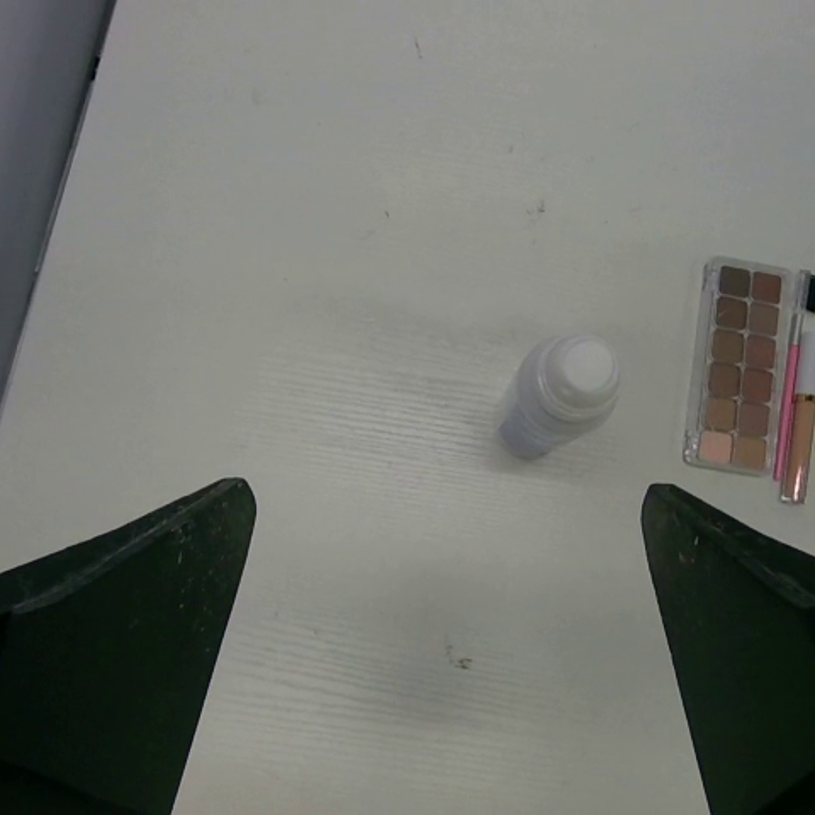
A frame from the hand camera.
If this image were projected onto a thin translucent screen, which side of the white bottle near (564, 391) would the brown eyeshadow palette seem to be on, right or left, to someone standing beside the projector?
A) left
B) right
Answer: B
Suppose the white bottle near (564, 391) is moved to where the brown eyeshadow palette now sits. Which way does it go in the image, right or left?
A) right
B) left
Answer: A
